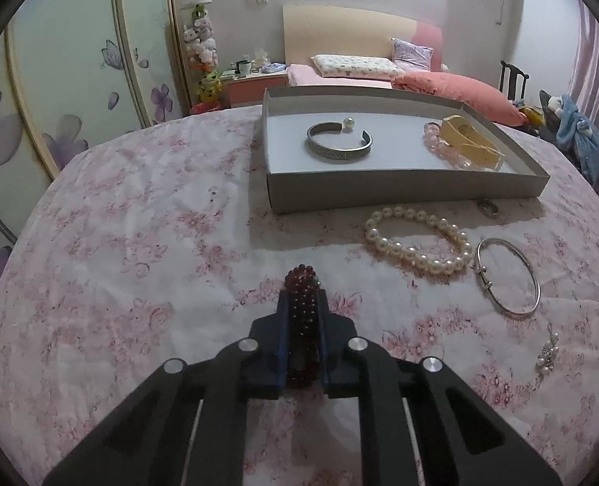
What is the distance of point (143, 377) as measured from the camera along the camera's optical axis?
0.099m

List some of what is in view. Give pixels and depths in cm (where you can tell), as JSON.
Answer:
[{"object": "pearl earring", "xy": [548, 353]}, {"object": "tray", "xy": [403, 190], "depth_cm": 16.4}, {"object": "small pearl", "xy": [348, 124], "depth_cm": 24.9}, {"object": "small ring", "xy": [488, 208]}, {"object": "pearl bracelet", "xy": [419, 242]}, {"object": "dark red bead bracelet", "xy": [302, 317]}]

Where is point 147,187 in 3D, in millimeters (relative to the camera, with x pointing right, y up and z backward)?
(-149, 54, -202)

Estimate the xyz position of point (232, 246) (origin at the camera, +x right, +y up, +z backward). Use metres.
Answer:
(-0.043, -0.003, -0.155)

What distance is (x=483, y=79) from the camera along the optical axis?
1.683 metres

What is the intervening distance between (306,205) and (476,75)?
305.6 centimetres

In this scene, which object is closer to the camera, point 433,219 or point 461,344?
point 461,344

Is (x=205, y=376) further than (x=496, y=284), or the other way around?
(x=496, y=284)

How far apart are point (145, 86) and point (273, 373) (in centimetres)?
163.2

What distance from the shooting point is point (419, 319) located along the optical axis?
4.75 inches

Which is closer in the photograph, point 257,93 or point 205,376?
point 205,376

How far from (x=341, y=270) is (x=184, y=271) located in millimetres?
98

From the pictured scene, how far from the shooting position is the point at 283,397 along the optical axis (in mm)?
99

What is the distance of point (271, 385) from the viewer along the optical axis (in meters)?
0.064

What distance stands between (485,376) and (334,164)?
201mm

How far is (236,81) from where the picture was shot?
1452 mm

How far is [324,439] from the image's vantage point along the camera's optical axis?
0.085m

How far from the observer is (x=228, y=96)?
1.614m
